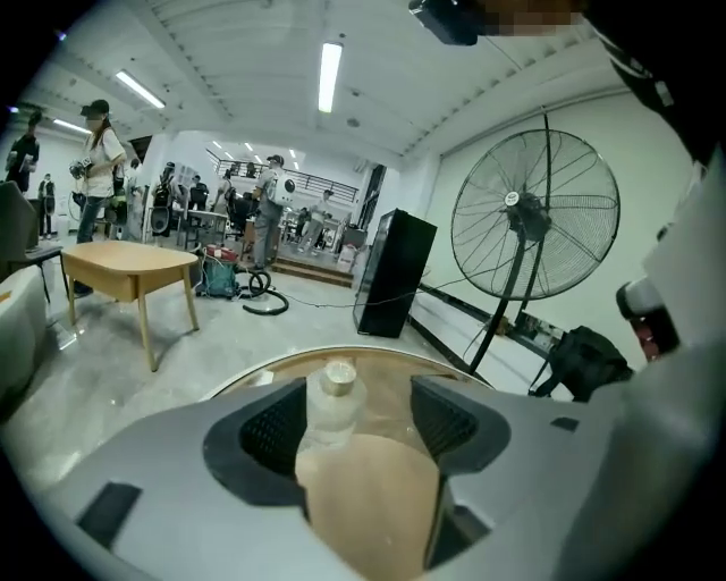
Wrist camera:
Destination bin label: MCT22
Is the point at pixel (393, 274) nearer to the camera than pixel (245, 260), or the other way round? the point at pixel (393, 274)
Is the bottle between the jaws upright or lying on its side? Standing upright
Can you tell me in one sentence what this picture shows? A fisheye view from a gripper with a small clear bottle between its jaws, in a bright, busy indoor workspace with a wooden table, a big fan and several people in the background.
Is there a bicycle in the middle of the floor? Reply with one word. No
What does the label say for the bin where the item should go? MCT22
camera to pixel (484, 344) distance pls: about 0.70 m
